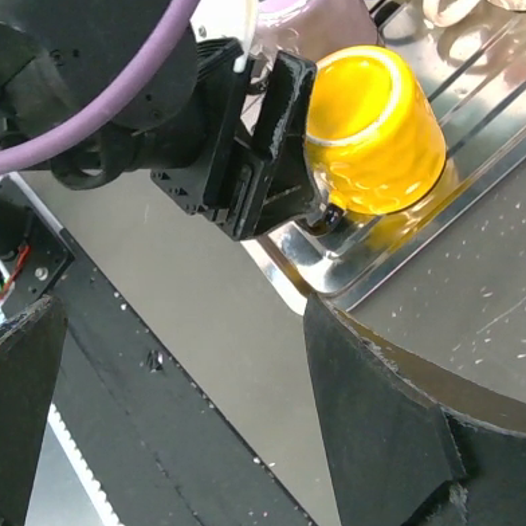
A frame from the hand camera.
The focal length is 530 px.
Scrolling through this picture from its upper end, which of the yellow mug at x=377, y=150 or the handle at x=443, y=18 do you come across first?
the handle
With scissors working up from the picture's bottom, which of the yellow mug or the handle do they reach first?
the yellow mug
Which way must the camera pan, left or right, for the handle to leave the frame without ever passing the middle?
left
Which gripper side, right or left, should face away from the handle for a sideways push, as the camera sees it?
left
One statement says the yellow mug is right of the image centre; another says it is left. Which should be accepted, the second or the first?
the first
Suppose a robot must pull the metal tray at x=506, y=77, not push it, so it lines up with the image centre. Which side of the metal tray at x=506, y=77 should the gripper hold, right or left?
left
